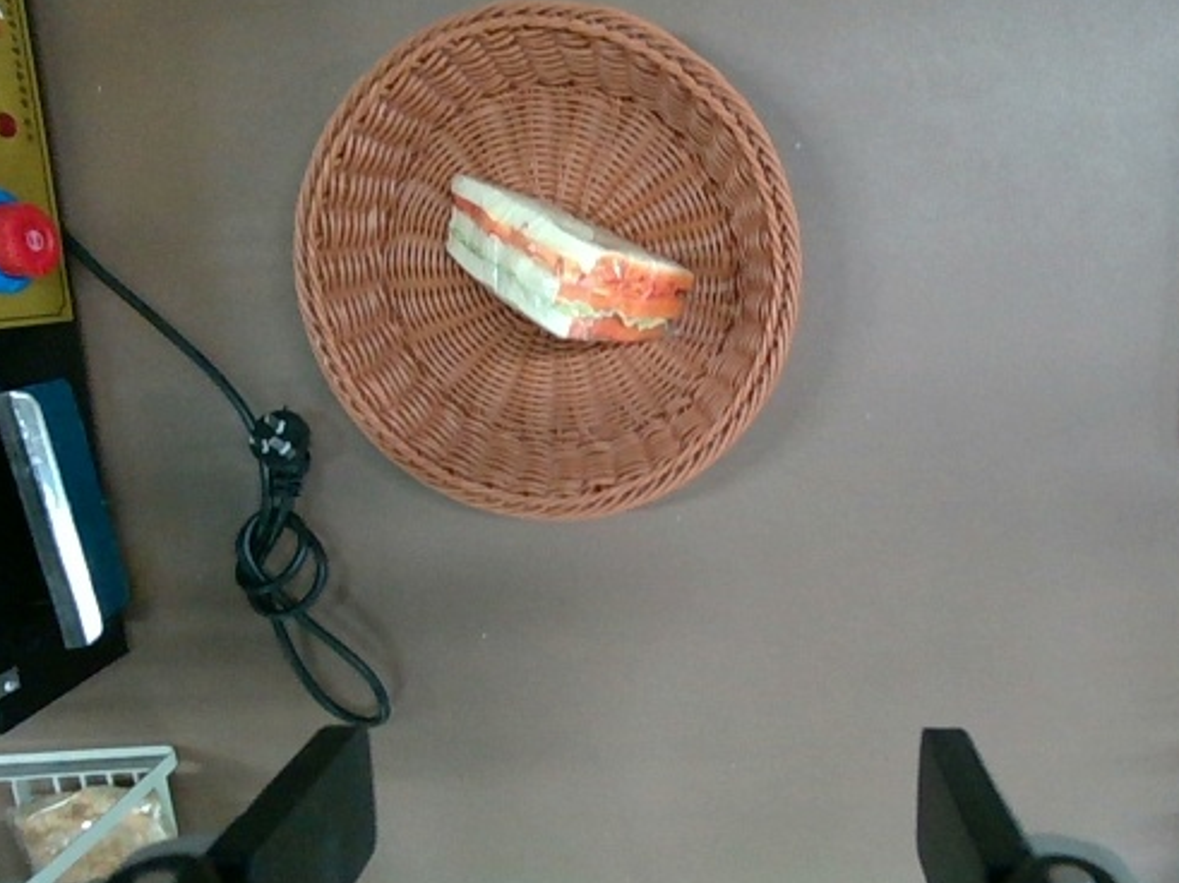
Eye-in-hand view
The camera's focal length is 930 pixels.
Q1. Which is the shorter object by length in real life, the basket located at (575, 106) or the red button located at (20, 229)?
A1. the red button

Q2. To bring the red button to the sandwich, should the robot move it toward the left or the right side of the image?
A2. right

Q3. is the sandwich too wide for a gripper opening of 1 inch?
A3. yep

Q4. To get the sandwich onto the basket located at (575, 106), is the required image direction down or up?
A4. up

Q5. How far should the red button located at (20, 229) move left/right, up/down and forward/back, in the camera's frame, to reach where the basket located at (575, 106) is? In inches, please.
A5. right: 11.8 inches; up: 3.2 inches; forward: 1.5 inches

